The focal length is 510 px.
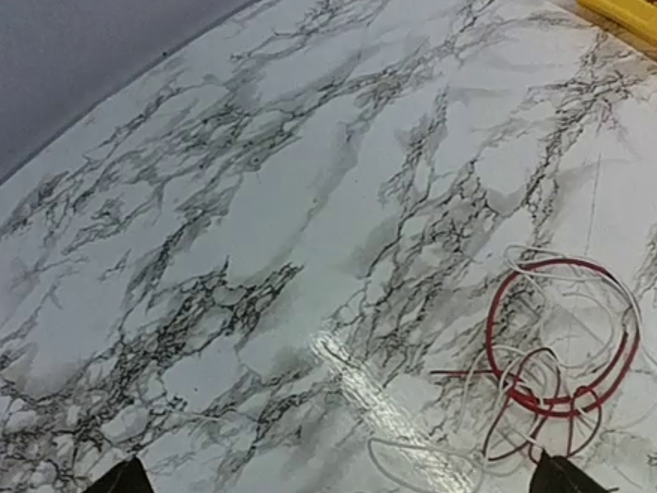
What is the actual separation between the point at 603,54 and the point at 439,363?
326mm

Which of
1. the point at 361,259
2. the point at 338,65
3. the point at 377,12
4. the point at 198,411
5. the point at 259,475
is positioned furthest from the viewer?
the point at 377,12

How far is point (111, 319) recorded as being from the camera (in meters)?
0.359

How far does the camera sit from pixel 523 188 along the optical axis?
34.4 centimetres

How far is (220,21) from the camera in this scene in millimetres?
535

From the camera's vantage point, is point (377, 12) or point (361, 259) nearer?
point (361, 259)

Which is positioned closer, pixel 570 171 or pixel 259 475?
pixel 259 475

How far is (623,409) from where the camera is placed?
0.255m

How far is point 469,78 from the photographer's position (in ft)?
1.344

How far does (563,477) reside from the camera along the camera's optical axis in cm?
8.0

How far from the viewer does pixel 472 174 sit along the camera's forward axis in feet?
1.177

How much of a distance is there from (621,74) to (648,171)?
11.2 centimetres

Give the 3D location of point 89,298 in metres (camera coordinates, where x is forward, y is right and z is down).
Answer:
(0.373, -0.191, 0.043)

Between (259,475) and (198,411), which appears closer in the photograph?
(259,475)

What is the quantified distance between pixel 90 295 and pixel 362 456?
245 mm

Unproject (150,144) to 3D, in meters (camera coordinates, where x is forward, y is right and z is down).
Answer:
(0.447, -0.167, -0.094)

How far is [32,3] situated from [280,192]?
12.98 inches

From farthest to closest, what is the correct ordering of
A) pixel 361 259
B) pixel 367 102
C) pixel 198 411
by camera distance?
pixel 367 102
pixel 361 259
pixel 198 411

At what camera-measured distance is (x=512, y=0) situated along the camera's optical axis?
17.99 inches

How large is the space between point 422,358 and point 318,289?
85 mm

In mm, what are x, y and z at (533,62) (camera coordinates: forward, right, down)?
(406, 183, -164)

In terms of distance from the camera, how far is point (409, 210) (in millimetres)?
355

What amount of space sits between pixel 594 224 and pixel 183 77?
41.0 centimetres
